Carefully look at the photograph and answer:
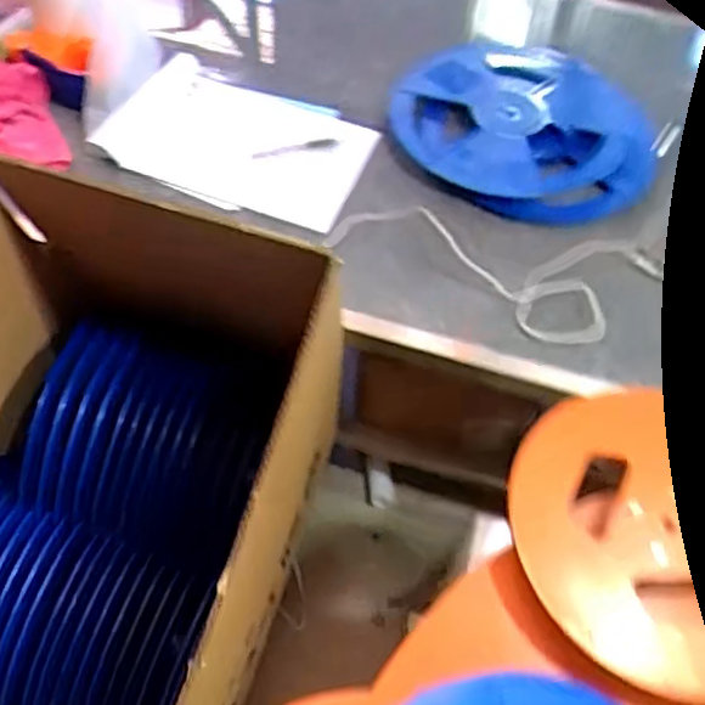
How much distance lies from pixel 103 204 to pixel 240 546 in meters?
0.363

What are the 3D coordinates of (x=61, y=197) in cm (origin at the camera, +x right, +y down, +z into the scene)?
(-28.9, -15.4, 74.8)

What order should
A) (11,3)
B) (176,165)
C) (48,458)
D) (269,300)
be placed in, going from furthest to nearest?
(11,3) → (176,165) → (48,458) → (269,300)

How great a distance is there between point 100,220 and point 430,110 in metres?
0.479

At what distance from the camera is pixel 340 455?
1203mm

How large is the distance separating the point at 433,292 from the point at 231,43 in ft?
2.304

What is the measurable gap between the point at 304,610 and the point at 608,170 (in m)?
0.739

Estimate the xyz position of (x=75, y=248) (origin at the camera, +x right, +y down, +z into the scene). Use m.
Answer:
(-0.319, -0.120, 0.868)

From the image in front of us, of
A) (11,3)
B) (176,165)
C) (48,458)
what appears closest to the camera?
(48,458)

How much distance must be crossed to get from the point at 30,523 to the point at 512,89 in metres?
0.812

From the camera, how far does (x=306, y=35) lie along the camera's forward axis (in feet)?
4.046

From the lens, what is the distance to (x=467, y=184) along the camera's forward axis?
944 mm

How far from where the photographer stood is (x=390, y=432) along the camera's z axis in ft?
3.593

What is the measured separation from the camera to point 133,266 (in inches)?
33.38

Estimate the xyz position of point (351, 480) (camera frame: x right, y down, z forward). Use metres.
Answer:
(-0.001, 0.203, 1.194)

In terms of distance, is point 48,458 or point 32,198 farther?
point 48,458

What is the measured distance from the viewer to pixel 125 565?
81.5cm

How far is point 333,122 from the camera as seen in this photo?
1.034 meters

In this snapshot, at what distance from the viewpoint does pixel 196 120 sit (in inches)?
39.91

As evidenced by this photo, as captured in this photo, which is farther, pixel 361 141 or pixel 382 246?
pixel 361 141

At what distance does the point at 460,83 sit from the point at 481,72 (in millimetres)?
36

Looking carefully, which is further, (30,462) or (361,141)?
(361,141)

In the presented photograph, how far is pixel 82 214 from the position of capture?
2.547 ft
